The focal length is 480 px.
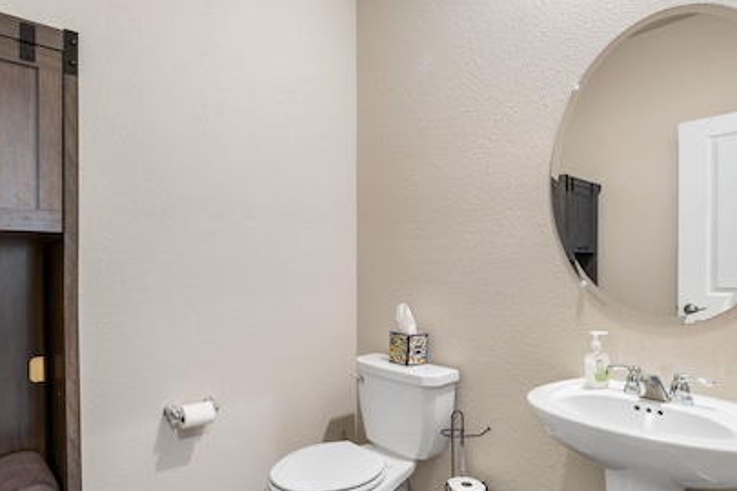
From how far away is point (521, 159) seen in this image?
1.88 m

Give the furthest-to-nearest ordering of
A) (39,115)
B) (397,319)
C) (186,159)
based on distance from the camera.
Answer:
(397,319) → (186,159) → (39,115)

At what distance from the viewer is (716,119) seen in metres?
1.53

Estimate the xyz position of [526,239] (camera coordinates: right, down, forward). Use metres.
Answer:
(0.56, -0.02, 1.86)

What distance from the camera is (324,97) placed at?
7.61 feet

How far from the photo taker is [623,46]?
1689 mm

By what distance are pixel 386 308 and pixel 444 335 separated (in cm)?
35

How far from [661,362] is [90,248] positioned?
1853 mm

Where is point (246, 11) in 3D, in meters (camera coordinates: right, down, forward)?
(-0.53, -0.98, 2.02)

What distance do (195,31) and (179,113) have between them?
13.4 inches

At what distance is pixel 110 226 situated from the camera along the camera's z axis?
1.56m

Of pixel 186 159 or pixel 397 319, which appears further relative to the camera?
pixel 397 319

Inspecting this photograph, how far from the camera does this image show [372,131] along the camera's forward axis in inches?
94.1

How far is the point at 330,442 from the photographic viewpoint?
2098 mm

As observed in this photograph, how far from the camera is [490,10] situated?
6.54 feet

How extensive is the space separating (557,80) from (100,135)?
160cm

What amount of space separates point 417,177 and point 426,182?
0.06 m

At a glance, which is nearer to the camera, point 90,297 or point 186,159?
point 90,297

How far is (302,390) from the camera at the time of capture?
2.16 meters

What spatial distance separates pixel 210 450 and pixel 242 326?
1.67ft

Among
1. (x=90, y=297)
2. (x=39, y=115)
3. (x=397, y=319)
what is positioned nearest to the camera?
(x=39, y=115)

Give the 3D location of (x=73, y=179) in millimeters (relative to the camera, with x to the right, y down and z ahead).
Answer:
(-764, -171, 1146)

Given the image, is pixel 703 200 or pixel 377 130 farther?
pixel 377 130
